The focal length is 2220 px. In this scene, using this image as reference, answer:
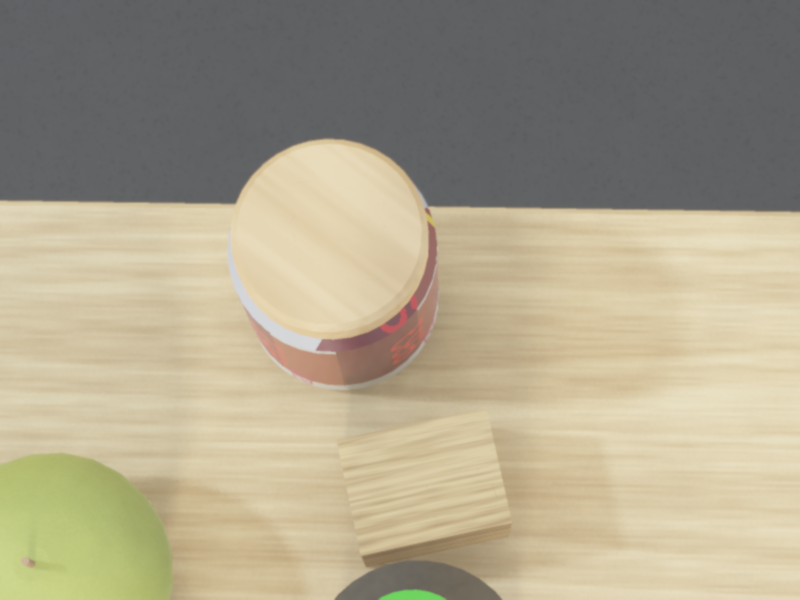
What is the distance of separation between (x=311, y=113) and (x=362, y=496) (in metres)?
0.73

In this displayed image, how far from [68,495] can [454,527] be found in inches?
4.73

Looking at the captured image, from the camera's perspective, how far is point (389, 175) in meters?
0.66

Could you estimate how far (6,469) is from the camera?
0.69 m

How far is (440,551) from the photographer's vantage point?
2.420ft

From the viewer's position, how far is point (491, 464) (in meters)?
0.70

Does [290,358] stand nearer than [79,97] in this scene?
Yes

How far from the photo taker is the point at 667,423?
0.74 m

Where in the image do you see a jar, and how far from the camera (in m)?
(335, 263), 0.659 m

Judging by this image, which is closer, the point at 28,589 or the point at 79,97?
the point at 28,589

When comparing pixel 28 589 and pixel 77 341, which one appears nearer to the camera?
pixel 28 589

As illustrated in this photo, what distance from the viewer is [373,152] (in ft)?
2.19

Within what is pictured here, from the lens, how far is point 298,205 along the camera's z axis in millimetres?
663

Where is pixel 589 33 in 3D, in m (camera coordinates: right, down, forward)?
(0.120, -0.169, 1.407)

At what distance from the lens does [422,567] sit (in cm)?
59.2

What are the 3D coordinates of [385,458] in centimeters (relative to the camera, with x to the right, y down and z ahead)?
(-0.5, 5.0, 70.1)

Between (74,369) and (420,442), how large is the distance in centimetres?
12.9

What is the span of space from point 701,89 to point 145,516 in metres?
0.78
